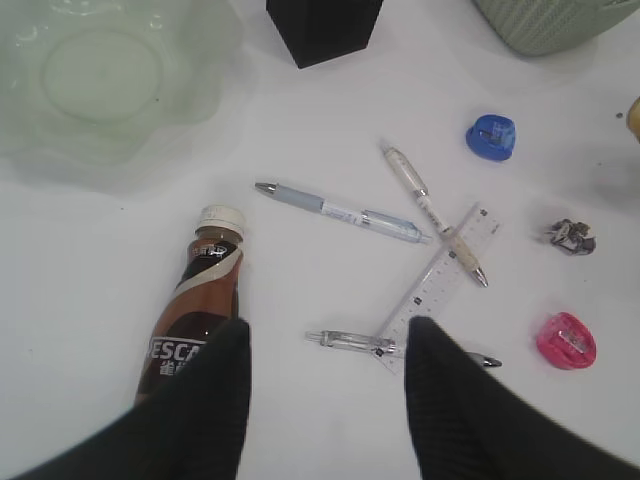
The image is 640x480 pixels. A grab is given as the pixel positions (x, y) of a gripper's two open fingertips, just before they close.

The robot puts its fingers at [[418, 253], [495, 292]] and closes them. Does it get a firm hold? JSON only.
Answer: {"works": true}

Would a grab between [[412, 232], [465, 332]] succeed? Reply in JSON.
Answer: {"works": true}

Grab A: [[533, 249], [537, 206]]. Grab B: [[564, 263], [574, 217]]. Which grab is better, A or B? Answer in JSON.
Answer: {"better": "B", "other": "slips"}

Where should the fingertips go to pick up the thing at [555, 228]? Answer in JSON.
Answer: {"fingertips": [[563, 261], [575, 220]]}

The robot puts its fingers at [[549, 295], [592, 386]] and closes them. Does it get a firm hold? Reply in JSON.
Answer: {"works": true}

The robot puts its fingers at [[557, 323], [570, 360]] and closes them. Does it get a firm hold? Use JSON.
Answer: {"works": false, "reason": "too_narrow"}

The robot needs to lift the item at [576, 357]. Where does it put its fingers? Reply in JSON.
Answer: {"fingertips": [[551, 301], [577, 384]]}

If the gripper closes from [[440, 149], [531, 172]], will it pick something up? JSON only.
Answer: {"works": false, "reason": "slips"}

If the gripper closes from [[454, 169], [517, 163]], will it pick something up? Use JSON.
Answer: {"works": false, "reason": "slips"}

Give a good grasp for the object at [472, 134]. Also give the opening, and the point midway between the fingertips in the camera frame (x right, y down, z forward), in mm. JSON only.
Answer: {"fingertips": [[462, 118], [516, 167]], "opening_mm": 65, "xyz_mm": [152, -73, 447]}

